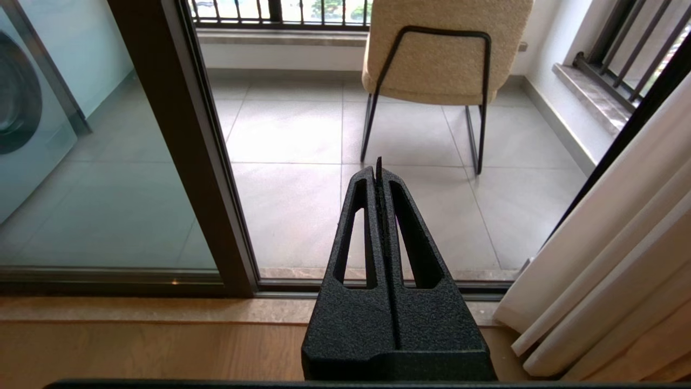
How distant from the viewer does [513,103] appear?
7.310ft

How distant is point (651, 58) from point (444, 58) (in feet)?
3.396

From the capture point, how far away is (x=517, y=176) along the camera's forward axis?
1.716 metres

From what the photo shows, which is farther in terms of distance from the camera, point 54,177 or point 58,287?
point 58,287

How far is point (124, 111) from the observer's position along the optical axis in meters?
0.682

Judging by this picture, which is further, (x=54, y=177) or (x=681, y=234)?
(x=54, y=177)

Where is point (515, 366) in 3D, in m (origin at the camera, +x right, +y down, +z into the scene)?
(0.502, 0.484, 1.028)

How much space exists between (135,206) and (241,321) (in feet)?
1.568

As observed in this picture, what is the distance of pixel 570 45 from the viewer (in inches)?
73.16

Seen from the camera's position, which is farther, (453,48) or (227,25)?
(227,25)

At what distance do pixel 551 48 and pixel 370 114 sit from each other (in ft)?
4.216

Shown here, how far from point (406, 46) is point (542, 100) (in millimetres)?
1253

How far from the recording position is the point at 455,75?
1.391 metres

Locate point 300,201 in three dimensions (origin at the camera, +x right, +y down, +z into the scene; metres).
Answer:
(-0.198, 0.001, 1.555)

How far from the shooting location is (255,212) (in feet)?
4.946

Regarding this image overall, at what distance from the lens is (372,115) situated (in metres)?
1.577

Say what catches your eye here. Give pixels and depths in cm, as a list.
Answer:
- chair [443, 48]: 130.1 cm

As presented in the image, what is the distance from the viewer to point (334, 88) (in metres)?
2.323
